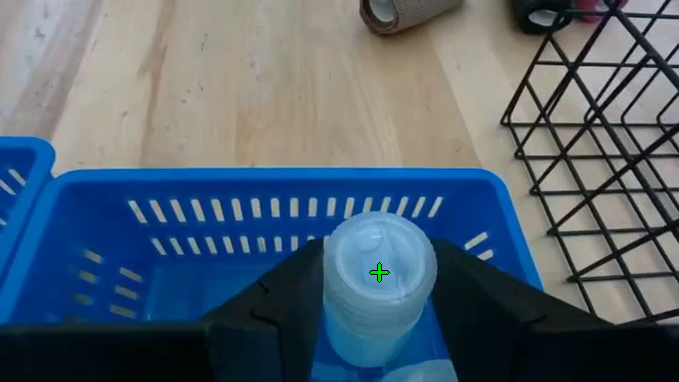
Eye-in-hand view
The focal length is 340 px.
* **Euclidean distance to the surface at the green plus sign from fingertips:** 0.014m
